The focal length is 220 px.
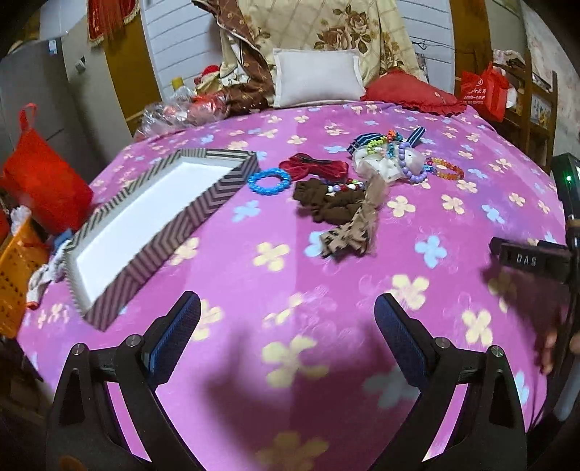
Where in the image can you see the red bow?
[319, 167]

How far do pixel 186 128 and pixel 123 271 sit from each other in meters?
0.79

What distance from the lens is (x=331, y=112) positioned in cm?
51.7

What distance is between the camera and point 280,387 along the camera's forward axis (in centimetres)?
13.4

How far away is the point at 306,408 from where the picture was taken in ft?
0.39

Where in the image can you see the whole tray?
(159, 225)

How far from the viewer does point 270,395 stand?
130 mm

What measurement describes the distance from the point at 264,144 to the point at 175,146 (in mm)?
345

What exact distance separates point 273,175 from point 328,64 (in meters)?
0.87

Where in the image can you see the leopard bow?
(357, 228)

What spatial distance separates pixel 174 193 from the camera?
35.3cm

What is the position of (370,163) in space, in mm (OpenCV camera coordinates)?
(118, -103, 287)

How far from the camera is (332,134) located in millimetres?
449

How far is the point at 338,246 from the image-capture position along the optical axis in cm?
19.6

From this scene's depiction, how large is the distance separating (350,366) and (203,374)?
114 millimetres

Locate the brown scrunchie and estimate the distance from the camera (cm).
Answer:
(326, 202), 24.4 cm

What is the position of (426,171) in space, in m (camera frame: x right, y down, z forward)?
(0.227, -0.106, 0.300)

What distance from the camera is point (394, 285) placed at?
178mm

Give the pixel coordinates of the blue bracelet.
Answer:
(269, 179)

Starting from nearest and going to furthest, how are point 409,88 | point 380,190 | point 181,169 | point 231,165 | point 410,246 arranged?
point 410,246
point 380,190
point 231,165
point 181,169
point 409,88

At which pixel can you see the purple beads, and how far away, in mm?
(411, 170), 270 mm

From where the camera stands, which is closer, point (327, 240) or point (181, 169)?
point (327, 240)

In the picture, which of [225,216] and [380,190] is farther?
[225,216]
